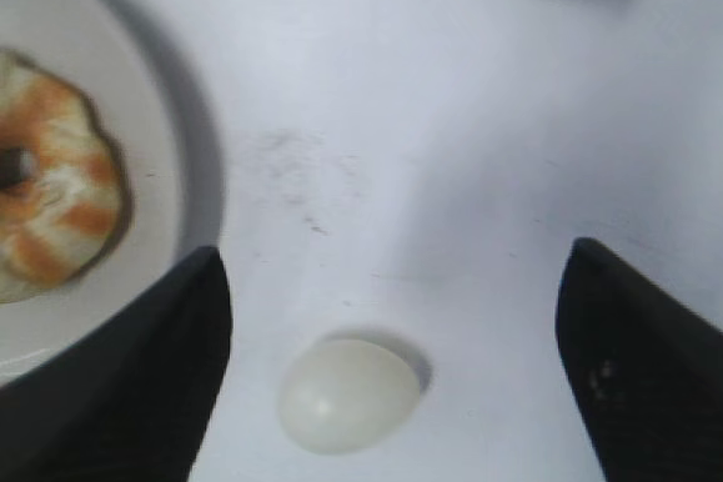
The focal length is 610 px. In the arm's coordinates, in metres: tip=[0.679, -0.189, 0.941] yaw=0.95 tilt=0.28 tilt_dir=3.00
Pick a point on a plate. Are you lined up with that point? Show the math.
Plate: pixel (139, 139)
Going straight down, the gripper lands at: (434, 162)
Gap right in the picture ≈ -0.130 m
Gap up in the picture ≈ 0.009 m
Picture right, in the arm's axes = (cos(yaw), sin(yaw)) = (cos(0.95), sin(0.95)) = (0.582, 0.813)
Picture up, in the arm's axes = (-sin(yaw), cos(yaw)) = (-0.813, 0.582)
Move = gap right × picture right + gap up × picture up = -0.130 × (0.582, 0.813) + 0.009 × (-0.813, 0.582) = (-0.083, -0.100) m
New position = tip + move = (0.679, -0.189) + (-0.083, -0.100) = (0.596, -0.289) m
Distance to move = √((-0.083)² + (-0.100)²) = 0.130 m
Lined up (within 0.02 m)? 0.130 ≥ 0.02, so no
